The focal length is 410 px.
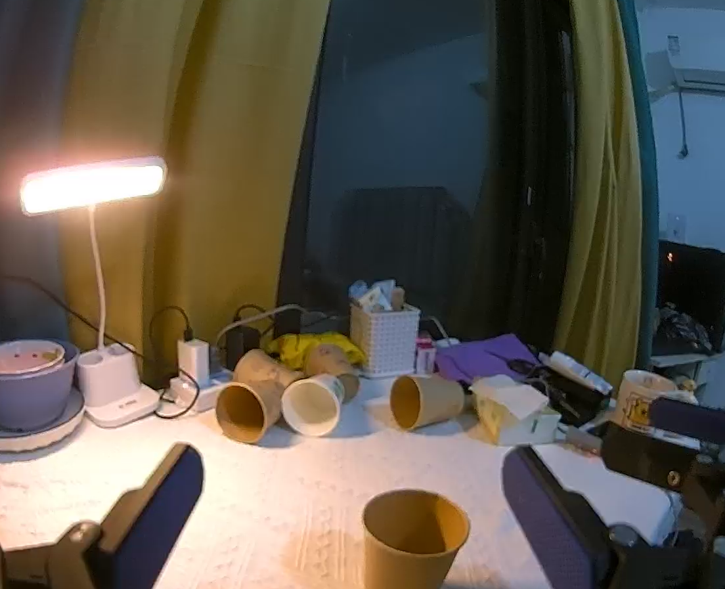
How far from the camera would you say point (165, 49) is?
1.370ft

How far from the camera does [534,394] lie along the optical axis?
0.479 metres

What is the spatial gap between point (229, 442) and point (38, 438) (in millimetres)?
234

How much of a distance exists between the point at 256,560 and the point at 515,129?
1.359m

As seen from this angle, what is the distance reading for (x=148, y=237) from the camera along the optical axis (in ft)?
1.626

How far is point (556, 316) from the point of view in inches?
46.28

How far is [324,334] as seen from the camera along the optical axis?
71.4 centimetres

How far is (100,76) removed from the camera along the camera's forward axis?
37.2 cm

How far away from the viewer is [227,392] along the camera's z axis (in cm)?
45.5

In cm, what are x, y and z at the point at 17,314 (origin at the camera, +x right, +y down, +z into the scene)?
(-47.3, 1.0, 40.4)

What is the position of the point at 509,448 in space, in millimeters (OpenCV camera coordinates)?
(190, 192, 464)

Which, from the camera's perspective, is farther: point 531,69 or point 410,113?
point 531,69

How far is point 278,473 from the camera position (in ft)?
1.264

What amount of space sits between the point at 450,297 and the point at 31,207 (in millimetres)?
1021

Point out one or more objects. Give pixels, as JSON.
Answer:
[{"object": "brown paper cup", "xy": [409, 551]}]

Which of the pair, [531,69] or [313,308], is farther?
[531,69]

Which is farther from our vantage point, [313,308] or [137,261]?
[313,308]

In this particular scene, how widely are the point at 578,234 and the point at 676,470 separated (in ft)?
3.798
